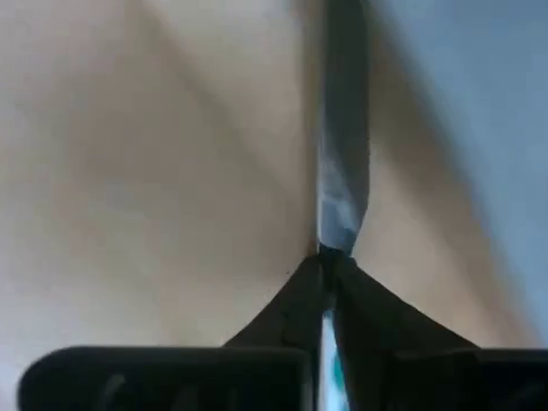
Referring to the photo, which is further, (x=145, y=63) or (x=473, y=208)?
(x=473, y=208)

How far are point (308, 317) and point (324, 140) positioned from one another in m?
0.048

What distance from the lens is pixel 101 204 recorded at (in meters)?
0.090

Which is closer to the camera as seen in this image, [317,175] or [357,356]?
[357,356]

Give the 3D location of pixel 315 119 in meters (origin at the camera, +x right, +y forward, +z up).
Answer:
(0.011, 0.094, 0.022)

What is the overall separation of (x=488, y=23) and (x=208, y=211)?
87 millimetres

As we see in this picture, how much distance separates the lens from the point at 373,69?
0.305ft

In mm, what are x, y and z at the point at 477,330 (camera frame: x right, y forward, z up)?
(78, 138, -48)

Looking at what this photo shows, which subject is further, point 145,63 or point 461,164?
point 461,164

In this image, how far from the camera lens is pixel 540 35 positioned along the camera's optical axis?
9.8 centimetres

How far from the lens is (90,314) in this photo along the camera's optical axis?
10.0cm

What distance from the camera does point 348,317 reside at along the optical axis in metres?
0.081

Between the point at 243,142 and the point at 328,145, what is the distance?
0.022 meters

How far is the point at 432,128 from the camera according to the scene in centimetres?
10.2

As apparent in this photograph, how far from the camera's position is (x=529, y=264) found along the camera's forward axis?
0.129 meters

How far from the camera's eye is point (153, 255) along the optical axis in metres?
0.098

